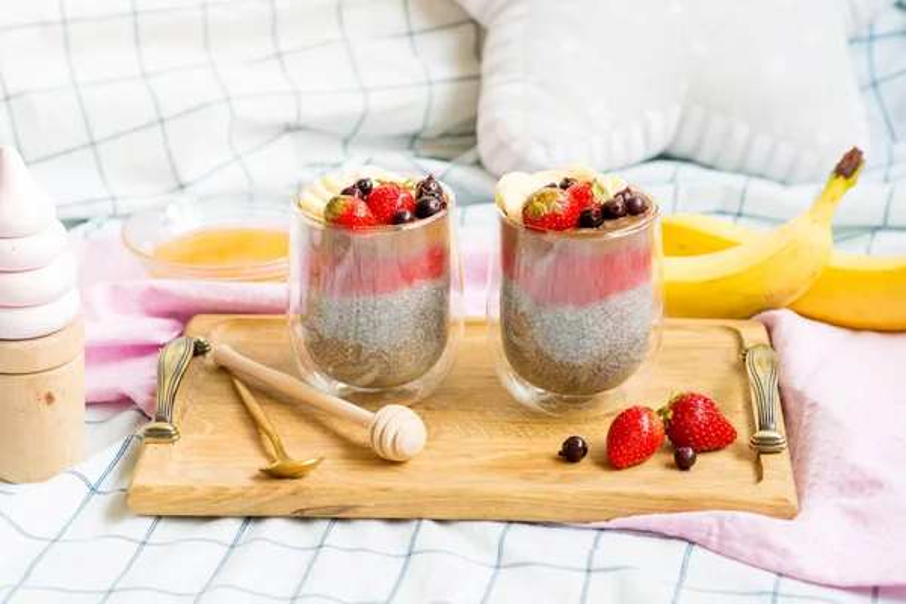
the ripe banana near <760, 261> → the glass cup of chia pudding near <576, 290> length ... 16.6 cm
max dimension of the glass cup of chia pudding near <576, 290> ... 11.4 cm
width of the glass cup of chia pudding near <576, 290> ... 7.9 cm
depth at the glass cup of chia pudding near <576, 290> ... 87.4 cm
